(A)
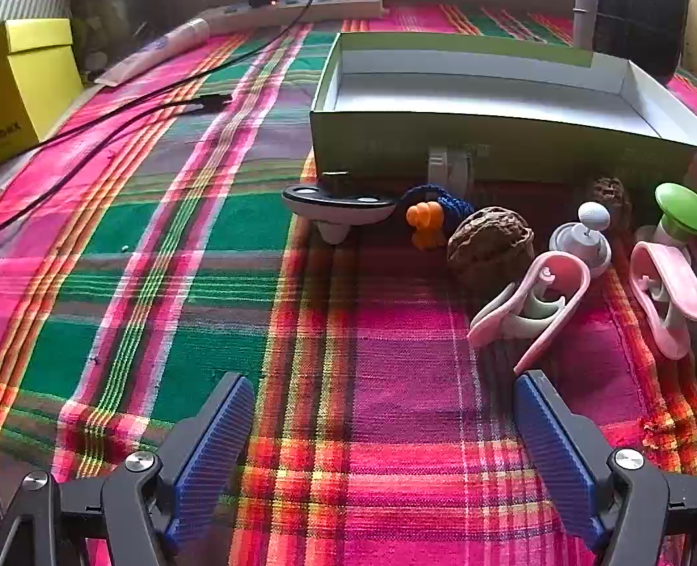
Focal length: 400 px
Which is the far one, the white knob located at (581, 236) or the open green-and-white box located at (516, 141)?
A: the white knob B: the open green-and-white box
B
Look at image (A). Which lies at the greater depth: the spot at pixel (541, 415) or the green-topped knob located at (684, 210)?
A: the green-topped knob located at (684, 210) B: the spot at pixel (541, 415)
A
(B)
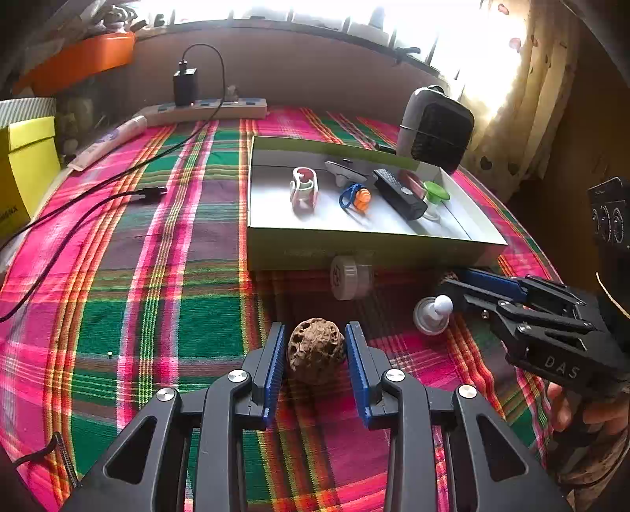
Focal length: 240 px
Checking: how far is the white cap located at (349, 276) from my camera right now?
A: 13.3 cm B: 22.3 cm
A
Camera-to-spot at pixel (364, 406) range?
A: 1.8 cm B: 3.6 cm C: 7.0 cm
C
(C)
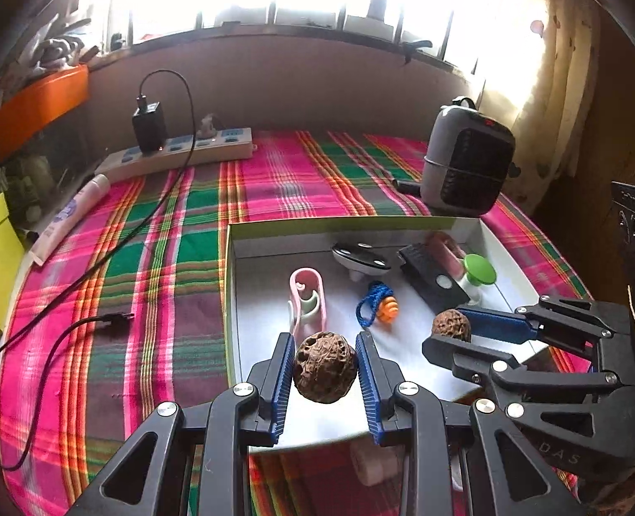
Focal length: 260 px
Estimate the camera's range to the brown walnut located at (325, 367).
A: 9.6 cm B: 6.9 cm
A
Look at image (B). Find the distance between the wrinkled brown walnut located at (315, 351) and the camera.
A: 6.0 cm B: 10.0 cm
B
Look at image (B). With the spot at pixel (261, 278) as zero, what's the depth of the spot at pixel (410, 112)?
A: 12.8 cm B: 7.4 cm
A
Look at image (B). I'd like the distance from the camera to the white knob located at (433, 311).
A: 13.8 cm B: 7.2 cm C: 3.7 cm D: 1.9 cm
A
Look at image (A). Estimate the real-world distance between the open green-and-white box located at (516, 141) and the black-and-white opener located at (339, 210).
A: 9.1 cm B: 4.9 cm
A
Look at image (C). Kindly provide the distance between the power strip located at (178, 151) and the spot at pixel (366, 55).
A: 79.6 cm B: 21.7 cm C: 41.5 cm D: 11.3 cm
C
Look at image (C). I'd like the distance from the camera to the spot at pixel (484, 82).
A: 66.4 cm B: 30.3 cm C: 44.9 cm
C
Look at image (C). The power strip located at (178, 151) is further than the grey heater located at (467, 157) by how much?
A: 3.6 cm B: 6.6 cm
B
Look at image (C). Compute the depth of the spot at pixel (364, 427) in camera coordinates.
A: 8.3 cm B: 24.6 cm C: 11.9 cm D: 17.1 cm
C
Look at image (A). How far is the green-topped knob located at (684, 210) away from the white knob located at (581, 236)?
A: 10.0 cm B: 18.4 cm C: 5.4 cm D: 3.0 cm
C
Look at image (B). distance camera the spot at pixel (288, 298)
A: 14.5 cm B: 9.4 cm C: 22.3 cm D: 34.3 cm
A
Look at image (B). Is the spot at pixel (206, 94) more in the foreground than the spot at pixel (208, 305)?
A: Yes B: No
B
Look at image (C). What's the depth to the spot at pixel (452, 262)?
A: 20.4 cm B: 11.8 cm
A
